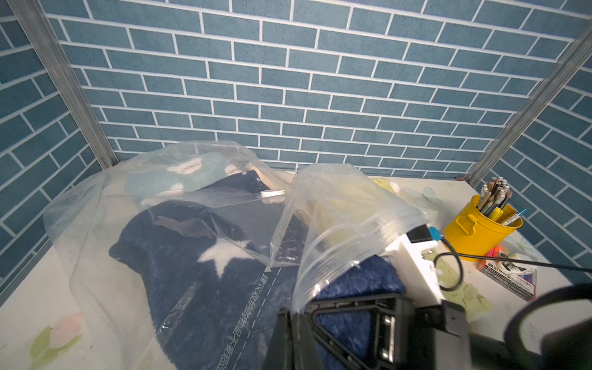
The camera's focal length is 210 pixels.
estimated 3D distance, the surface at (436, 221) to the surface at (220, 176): 564 mm
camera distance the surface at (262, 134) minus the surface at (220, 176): 147 mm
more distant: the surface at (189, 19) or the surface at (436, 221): the surface at (436, 221)
